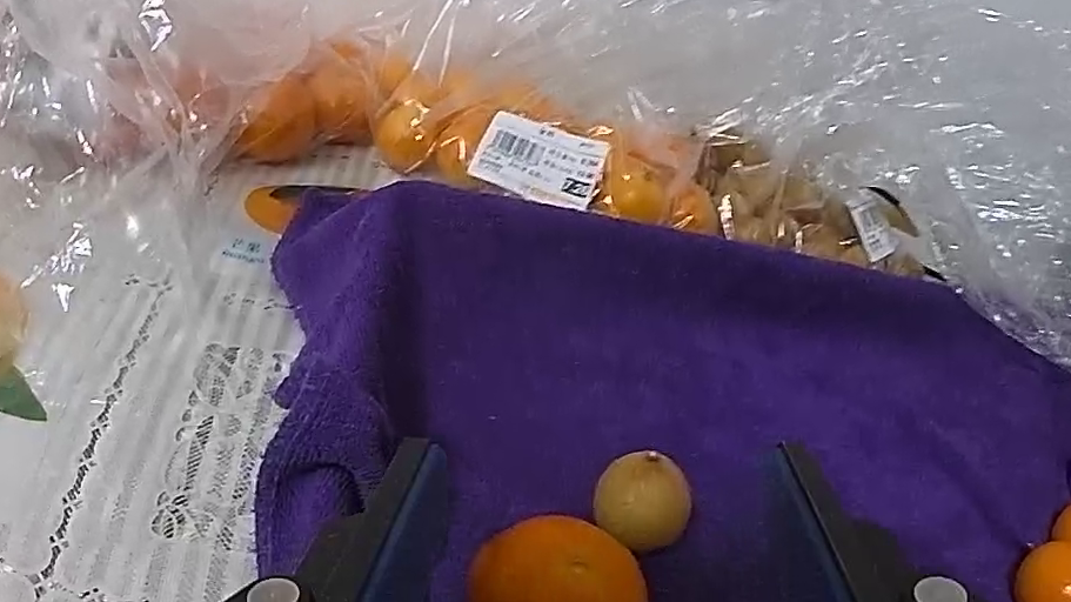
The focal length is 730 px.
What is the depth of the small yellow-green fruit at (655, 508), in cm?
19.7
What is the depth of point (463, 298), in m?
0.248
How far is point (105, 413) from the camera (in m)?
0.170
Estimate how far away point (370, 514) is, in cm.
9.2
